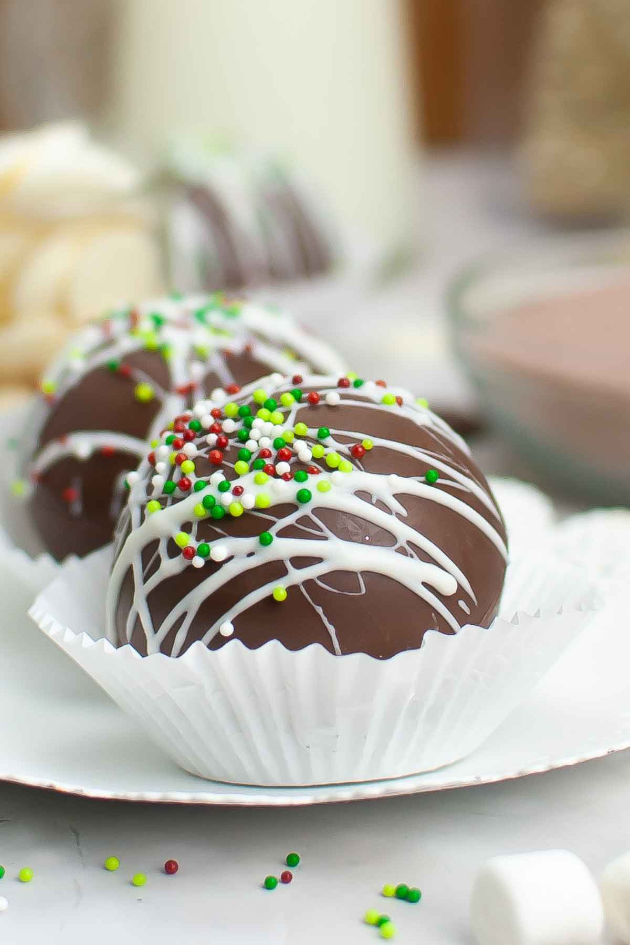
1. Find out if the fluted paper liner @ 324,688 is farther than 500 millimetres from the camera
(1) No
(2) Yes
1
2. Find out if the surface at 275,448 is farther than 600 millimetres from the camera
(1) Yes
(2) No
2
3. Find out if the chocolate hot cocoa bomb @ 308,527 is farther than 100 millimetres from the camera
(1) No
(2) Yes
2
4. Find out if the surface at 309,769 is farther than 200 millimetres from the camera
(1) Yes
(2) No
1
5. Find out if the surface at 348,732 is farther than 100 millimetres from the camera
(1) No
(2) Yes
2
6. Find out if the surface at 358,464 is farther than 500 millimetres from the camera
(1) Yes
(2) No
2
